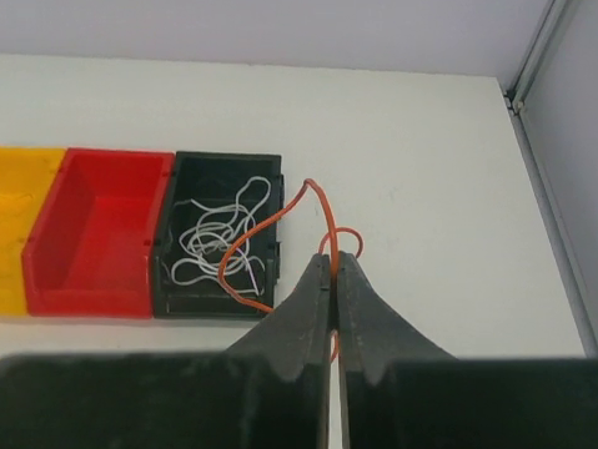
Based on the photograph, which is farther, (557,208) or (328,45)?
(328,45)

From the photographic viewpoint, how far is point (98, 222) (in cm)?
59.3

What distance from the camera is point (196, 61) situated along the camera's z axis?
0.78m

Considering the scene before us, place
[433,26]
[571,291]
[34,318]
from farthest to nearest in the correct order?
[433,26] > [571,291] > [34,318]

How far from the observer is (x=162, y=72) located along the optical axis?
76.1 cm

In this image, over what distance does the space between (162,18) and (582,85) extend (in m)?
0.60

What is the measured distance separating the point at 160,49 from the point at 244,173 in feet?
1.07

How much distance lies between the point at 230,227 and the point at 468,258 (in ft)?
0.94

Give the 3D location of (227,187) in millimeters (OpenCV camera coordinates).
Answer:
(-85, -45, 594)

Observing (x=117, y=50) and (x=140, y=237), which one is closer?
(x=140, y=237)

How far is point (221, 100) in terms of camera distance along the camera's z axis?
726mm

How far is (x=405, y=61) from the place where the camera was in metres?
0.76

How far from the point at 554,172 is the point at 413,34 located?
0.29 metres

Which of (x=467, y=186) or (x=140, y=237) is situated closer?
(x=140, y=237)

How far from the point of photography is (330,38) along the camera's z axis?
0.73 metres

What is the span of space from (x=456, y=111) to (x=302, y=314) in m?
0.69

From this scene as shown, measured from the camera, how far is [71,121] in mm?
699

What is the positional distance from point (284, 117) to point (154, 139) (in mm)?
182

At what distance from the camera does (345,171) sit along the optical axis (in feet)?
2.12

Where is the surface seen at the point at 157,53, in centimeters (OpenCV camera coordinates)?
(-22.0, -27.0, 77.1)

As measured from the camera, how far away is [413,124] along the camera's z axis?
70.0cm

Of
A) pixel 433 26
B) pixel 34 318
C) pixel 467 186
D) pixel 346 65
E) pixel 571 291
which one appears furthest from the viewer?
pixel 346 65

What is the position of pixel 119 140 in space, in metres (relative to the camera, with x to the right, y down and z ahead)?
(-0.243, -0.115, 0.677)
